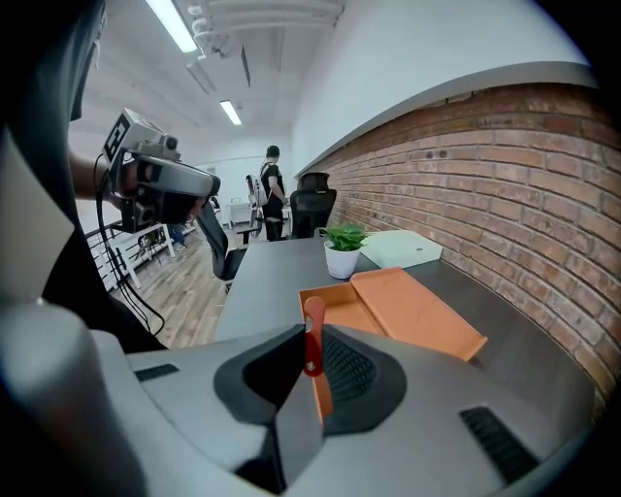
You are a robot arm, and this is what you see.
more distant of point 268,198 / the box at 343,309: Point 268,198
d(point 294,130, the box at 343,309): 4.44 m
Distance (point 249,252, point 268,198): 1.41 m
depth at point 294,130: 3.20 m
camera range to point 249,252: 0.64 m
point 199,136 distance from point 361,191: 5.18 m
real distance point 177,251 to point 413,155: 4.25 m
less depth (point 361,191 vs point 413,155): Point 413,155
